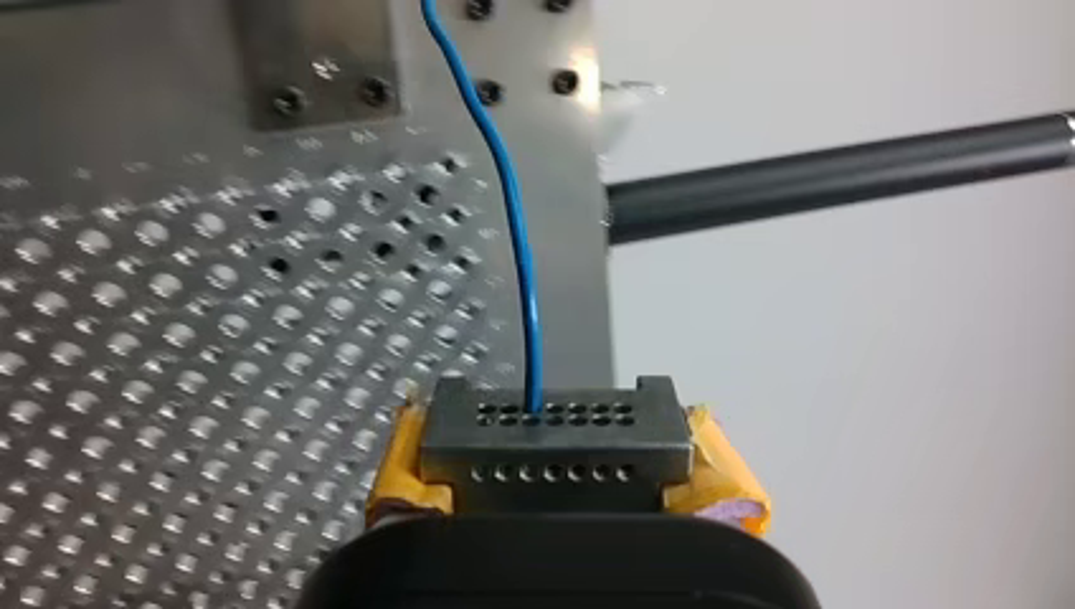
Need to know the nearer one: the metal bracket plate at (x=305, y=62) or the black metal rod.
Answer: metal bracket plate
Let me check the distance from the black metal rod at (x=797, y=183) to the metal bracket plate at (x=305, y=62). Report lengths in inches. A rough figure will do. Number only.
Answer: 9
